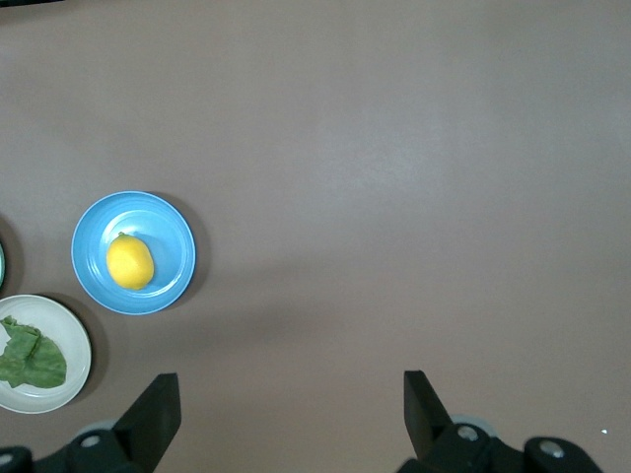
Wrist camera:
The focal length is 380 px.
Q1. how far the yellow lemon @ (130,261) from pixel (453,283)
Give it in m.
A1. 0.506 metres.

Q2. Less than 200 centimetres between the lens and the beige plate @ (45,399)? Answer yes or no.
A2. Yes.

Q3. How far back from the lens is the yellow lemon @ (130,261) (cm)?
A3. 56.6 centimetres.

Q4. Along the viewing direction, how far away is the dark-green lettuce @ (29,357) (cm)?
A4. 62.7 centimetres.

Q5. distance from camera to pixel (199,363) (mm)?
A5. 639 millimetres.

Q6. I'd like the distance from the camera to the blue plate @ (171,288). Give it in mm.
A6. 615 millimetres.

